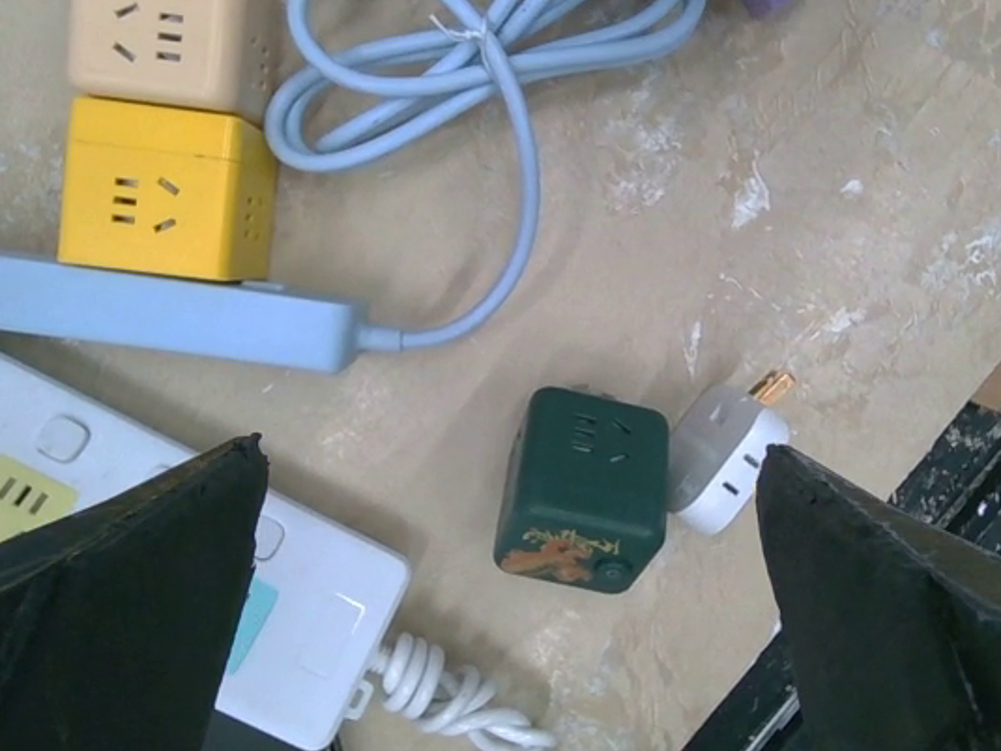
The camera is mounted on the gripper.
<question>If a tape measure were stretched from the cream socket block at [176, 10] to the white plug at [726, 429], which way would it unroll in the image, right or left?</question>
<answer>Right.</answer>
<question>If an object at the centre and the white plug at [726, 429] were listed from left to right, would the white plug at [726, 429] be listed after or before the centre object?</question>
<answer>After.</answer>
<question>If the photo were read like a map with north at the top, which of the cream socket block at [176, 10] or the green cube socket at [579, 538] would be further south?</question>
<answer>The green cube socket.</answer>
